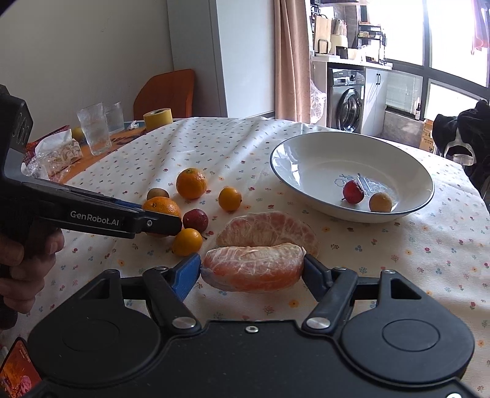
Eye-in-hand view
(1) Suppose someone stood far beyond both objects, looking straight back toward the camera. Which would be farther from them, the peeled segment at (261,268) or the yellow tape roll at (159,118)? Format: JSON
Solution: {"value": "the peeled segment"}
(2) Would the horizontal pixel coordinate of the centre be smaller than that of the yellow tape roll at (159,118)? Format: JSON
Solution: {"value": "no"}
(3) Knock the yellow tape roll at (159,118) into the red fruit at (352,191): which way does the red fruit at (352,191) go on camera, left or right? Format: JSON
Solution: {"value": "right"}
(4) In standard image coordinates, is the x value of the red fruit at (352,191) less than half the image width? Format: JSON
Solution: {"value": "no"}
